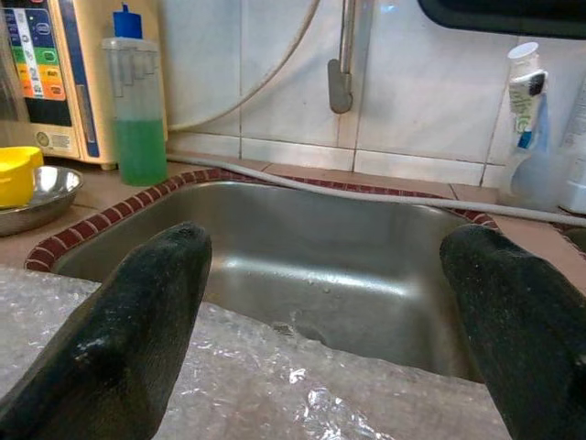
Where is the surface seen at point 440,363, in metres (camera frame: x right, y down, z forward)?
(0.169, 0.166, 0.413)

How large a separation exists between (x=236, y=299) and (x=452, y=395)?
380 millimetres

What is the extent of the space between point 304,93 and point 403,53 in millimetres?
151

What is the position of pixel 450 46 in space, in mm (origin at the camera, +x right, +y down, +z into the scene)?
(217, -232, 496)

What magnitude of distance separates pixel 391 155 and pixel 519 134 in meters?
0.176

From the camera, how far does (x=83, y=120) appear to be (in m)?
0.458

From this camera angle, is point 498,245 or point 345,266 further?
point 345,266

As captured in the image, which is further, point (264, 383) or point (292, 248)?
point (292, 248)

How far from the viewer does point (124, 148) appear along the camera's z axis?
0.452 metres

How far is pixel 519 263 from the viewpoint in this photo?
0.073 metres

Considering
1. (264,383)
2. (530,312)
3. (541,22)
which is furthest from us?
(541,22)

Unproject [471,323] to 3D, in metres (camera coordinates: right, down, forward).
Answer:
(0.042, 0.025, 0.086)

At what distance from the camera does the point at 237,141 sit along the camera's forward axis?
61.4cm

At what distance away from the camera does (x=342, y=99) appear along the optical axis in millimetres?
484

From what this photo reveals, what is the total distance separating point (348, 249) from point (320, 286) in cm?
6.8

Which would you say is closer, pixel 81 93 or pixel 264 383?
pixel 264 383

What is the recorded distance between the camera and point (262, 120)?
0.592 meters

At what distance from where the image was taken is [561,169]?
1.405ft

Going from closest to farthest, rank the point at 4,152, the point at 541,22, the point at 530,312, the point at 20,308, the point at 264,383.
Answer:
the point at 530,312 < the point at 264,383 < the point at 20,308 < the point at 4,152 < the point at 541,22

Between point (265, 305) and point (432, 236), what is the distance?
0.243 meters

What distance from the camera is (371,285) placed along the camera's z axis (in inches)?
21.15

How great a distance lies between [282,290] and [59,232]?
297mm

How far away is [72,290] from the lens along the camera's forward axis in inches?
8.73
